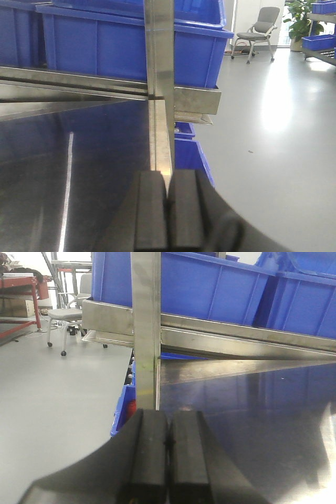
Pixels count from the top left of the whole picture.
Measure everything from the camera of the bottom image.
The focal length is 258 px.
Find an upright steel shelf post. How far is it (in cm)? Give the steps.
Location: (145, 331)
Endpoints: (134, 331), (160, 330)
Span in pixels = √((160 - 134)² + (331 - 330)²) = 26 px
True span ≈ 6.4 cm
Distance from the camera = focal length · true span / span in pixels = 258 · 6.4 / 26 = 63.5 cm
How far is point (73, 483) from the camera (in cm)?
6.2
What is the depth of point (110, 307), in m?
0.64
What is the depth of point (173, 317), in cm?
65.5
